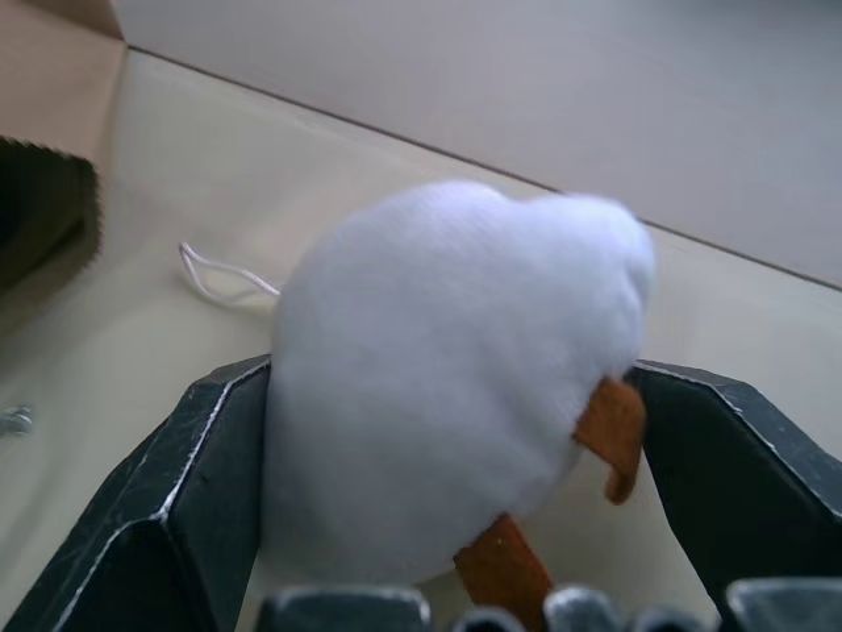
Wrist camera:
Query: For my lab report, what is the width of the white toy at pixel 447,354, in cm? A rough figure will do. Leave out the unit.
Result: 5
